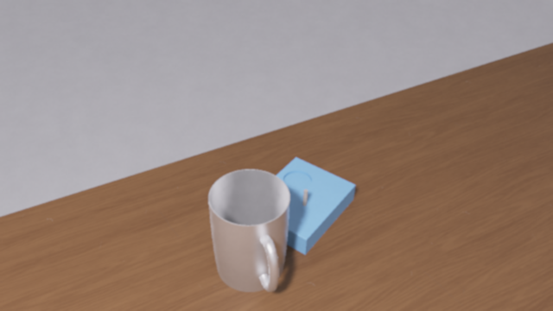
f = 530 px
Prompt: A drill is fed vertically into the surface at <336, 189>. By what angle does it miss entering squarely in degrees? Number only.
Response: 0

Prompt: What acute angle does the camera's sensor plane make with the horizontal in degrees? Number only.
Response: 50

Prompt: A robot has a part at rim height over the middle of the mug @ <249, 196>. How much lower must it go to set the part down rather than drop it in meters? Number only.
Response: 0.107

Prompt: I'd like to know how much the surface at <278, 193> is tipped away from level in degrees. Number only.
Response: 90

